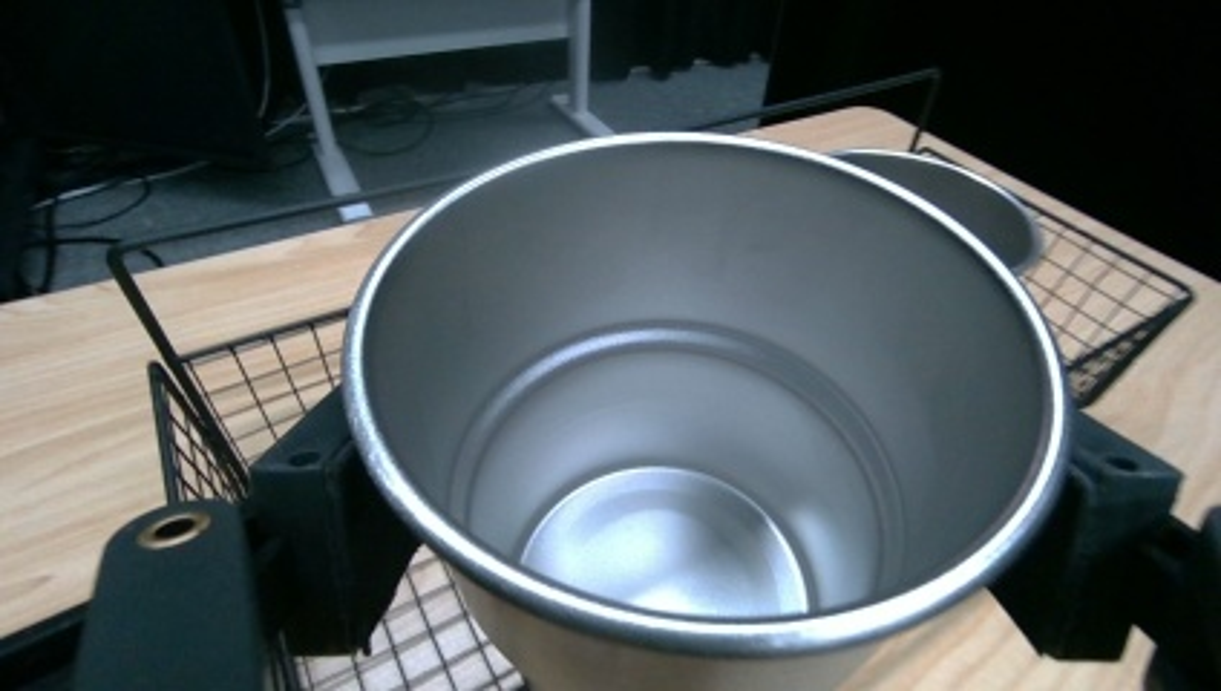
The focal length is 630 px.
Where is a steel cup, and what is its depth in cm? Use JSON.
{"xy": [706, 418], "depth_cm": 11.6}
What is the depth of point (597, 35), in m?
2.031
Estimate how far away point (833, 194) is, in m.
0.086
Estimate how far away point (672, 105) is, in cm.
202.1
